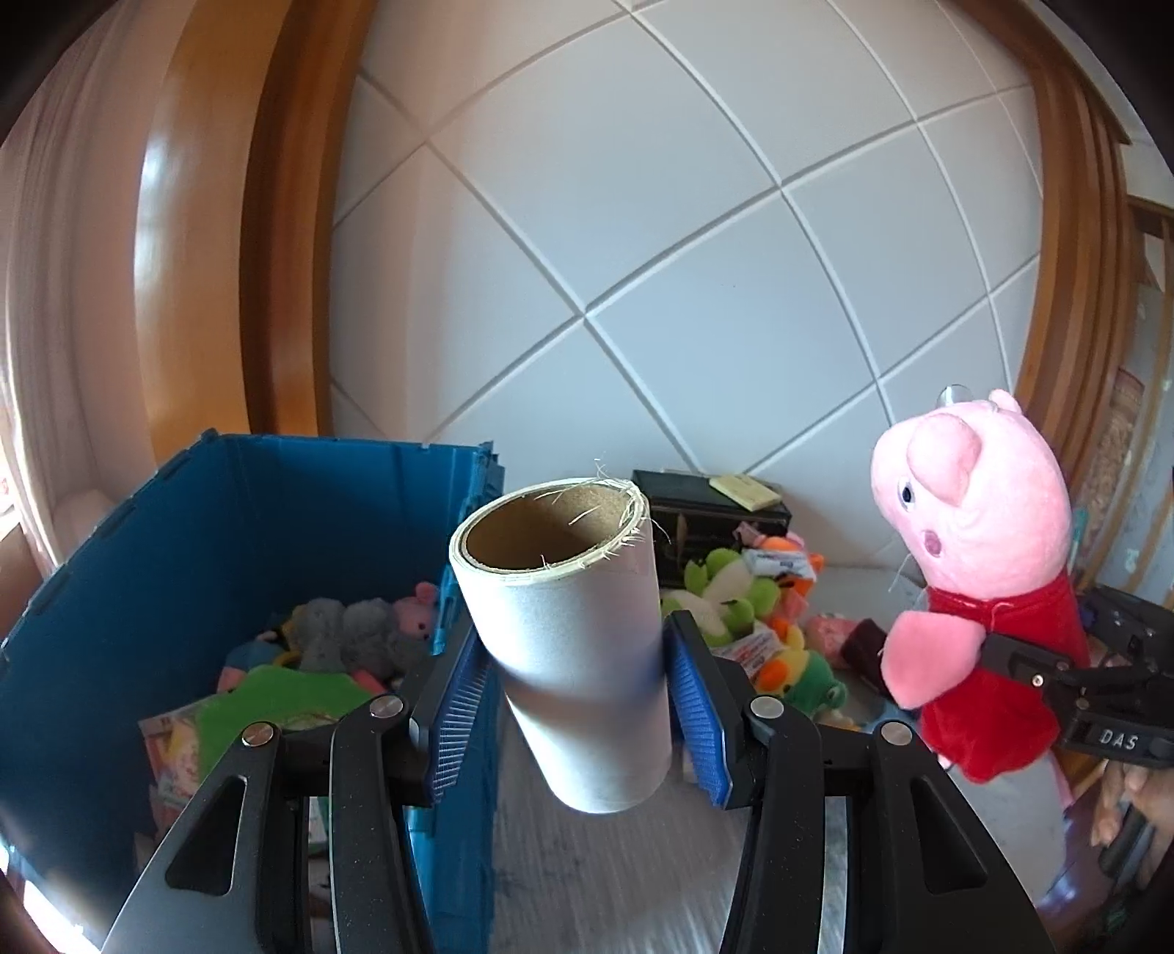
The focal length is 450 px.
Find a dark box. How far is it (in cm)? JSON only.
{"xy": [705, 514], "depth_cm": 74.3}
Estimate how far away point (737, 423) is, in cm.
81.0
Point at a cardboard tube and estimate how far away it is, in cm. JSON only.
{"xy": [569, 639], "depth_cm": 8.9}
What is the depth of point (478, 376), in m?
0.757
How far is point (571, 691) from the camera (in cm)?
9.6
